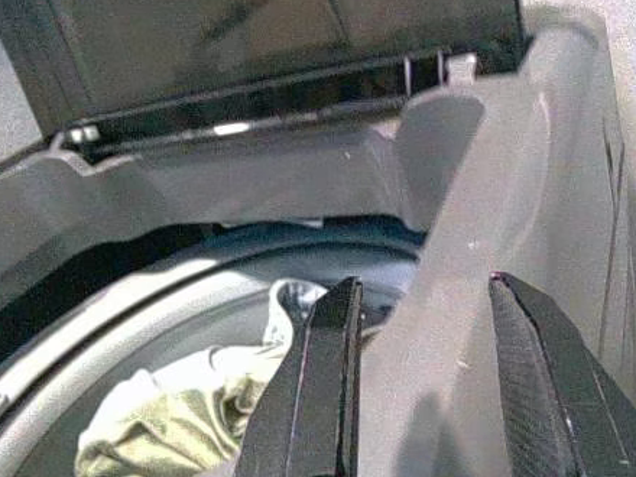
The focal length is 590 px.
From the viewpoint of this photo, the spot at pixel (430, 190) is 0.348 m away.
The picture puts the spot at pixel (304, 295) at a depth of 0.534 m.
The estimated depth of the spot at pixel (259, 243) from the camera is 0.551 m.
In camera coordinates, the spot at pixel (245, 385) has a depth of 0.400 m.
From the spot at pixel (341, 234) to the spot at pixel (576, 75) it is 0.270 m.
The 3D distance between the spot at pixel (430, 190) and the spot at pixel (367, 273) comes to 0.158 m.
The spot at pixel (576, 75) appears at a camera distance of 0.272 m.
